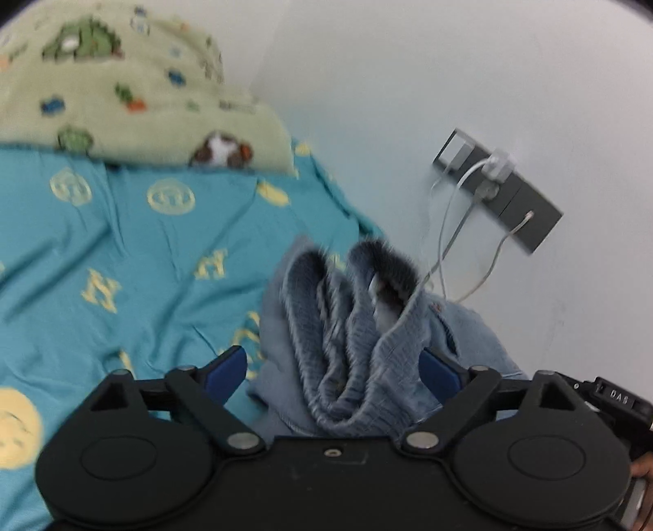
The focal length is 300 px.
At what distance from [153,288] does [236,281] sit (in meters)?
0.09

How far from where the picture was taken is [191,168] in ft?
1.37

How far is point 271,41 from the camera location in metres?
0.90

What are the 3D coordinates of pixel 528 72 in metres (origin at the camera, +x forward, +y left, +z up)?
(0.348, -0.335, 0.356)

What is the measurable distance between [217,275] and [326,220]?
0.24m

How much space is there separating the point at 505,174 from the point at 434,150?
6.23 inches

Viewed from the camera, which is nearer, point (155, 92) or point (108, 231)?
point (108, 231)

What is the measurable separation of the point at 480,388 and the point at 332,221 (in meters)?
0.45

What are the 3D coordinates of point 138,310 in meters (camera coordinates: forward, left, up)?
(0.239, 0.180, -0.028)

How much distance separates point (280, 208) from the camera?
1.487 ft

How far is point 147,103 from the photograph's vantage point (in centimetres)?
39.2

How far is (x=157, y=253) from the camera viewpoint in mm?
298

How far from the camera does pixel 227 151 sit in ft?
1.45

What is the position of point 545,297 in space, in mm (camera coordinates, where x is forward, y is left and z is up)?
(397, -337, -29)

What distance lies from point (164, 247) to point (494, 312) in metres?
0.50

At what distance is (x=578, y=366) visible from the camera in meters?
0.35

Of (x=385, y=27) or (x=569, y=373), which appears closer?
(x=569, y=373)

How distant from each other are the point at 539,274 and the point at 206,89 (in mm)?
752

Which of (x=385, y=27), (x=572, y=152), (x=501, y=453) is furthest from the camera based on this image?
(x=385, y=27)

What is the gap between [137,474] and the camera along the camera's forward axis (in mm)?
41

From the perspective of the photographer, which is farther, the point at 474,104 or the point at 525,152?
the point at 474,104

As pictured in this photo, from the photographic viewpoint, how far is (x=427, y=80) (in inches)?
19.57

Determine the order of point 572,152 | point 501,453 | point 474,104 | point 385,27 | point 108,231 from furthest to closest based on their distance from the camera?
point 385,27, point 474,104, point 572,152, point 108,231, point 501,453
